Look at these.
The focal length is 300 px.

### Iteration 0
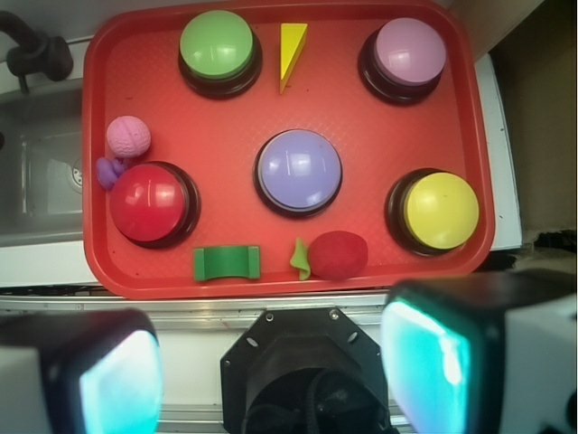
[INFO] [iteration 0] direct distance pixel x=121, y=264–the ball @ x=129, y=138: 12.3 cm.
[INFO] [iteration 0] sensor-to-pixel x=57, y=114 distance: 30.9 cm.

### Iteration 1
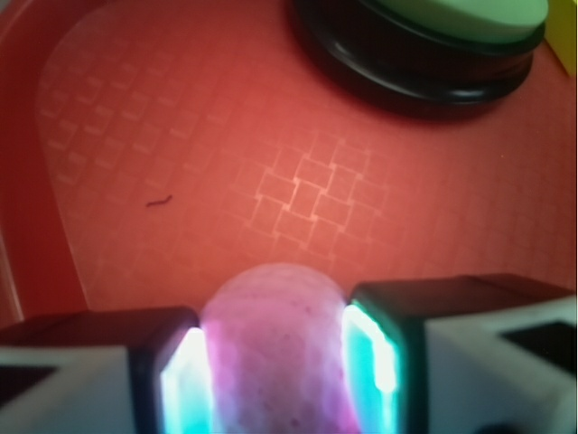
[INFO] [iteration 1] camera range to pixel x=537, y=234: 8.7 cm.
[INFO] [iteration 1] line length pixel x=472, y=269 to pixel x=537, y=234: 2.7 cm.
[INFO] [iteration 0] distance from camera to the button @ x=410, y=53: 28.2 cm.
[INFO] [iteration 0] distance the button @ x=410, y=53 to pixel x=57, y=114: 37.6 cm.
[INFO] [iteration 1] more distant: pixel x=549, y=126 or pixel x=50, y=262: Pixel x=549, y=126.
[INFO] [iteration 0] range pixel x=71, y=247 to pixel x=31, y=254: 4.8 cm.
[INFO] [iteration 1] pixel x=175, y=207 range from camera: 8.4 cm.
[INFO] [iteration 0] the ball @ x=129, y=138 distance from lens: 27.5 cm.
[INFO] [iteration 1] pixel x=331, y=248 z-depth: 8.3 cm.
